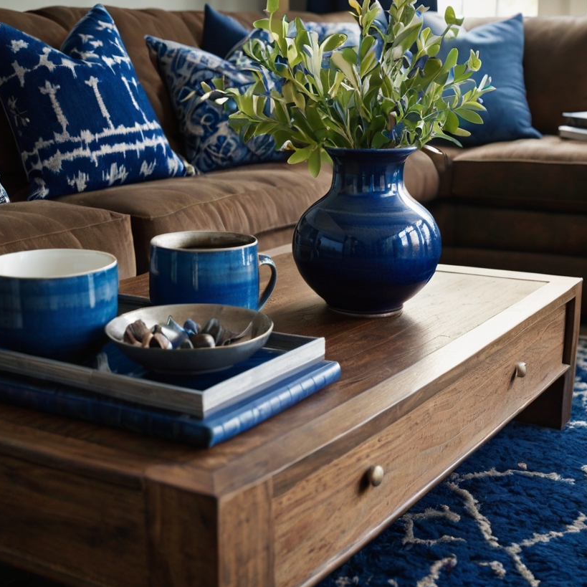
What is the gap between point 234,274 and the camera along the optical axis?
1.27 meters

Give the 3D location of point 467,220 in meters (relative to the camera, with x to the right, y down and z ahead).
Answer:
(0.60, -0.25, 3.12)

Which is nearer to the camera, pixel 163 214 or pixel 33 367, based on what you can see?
pixel 33 367

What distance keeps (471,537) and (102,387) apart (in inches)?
30.0

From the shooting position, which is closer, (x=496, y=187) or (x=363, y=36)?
(x=363, y=36)

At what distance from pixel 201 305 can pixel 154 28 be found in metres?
2.12

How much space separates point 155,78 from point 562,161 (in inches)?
52.8

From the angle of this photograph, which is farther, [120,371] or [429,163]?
[429,163]

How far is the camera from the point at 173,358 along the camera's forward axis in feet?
3.38

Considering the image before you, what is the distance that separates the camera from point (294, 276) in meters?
1.78

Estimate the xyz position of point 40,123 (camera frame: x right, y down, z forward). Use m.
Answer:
(-0.66, -0.44, 2.35)

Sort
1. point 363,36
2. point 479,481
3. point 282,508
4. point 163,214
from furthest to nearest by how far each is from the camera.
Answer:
1. point 163,214
2. point 479,481
3. point 363,36
4. point 282,508

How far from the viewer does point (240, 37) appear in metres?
3.17

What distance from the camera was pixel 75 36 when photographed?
2580 millimetres

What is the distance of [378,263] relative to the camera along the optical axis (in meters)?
1.45

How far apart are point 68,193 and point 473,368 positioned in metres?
1.40

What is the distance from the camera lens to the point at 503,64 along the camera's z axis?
3509 millimetres

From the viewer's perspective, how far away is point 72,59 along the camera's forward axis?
248 cm

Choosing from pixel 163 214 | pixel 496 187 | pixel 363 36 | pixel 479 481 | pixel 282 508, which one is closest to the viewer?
pixel 282 508

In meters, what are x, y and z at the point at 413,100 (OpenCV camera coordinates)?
(0.19, -0.30, 1.42)

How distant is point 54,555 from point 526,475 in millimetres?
1040

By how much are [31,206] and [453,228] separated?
1.56m

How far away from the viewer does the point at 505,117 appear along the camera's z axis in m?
3.41
